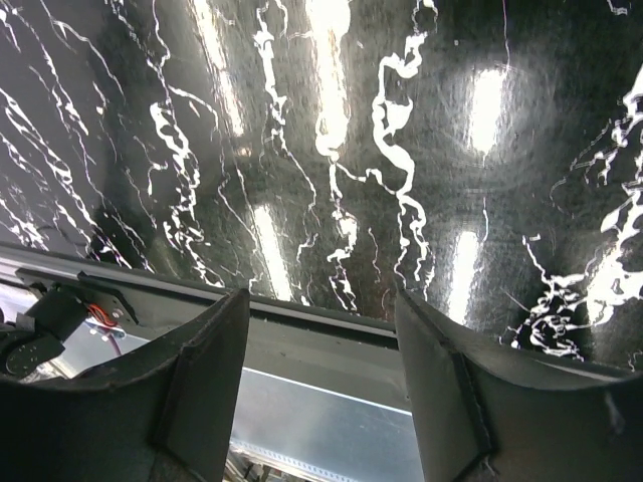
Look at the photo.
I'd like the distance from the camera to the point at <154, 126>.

30cm.

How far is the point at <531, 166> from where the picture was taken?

22cm.

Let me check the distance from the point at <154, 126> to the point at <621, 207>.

32cm.

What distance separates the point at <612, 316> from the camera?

27cm.

